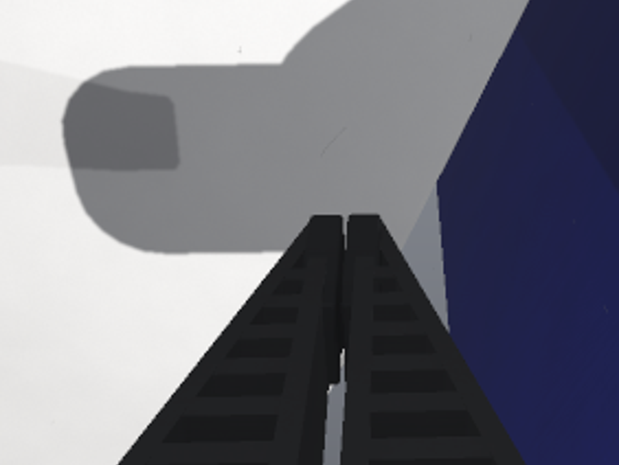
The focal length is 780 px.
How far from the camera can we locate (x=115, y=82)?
0.662 ft

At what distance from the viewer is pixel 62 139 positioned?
213 millimetres

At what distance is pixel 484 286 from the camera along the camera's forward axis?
0.777 m

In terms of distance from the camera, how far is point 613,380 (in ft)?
1.622
